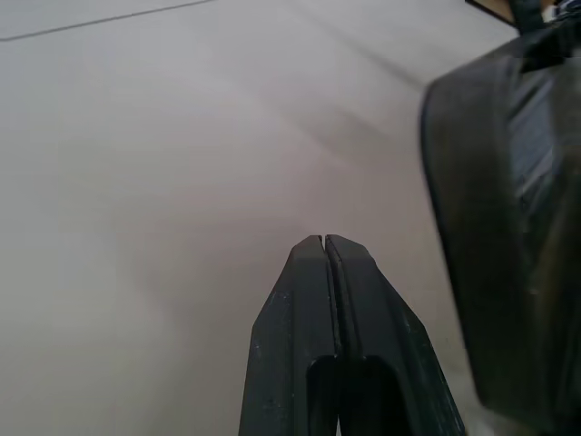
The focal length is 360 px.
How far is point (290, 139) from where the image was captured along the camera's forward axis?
0.470ft

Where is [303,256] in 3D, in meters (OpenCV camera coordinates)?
(0.003, 0.008, 0.077)

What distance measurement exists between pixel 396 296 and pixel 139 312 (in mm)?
59

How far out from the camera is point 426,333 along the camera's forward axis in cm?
6.4

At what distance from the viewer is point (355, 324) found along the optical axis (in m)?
0.062

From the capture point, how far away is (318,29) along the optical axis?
0.212 metres

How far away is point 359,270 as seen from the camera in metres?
0.073

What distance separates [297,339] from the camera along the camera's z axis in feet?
0.198

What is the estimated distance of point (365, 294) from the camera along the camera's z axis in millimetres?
68

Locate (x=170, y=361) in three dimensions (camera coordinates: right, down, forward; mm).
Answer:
(-26, 31, 78)

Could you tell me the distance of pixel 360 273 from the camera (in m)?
0.072

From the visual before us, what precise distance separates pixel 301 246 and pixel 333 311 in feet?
0.068

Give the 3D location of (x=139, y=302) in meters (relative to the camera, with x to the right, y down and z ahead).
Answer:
(-0.037, 0.020, 0.088)

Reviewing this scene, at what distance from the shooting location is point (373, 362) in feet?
0.191

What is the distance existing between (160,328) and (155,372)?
1.0 cm
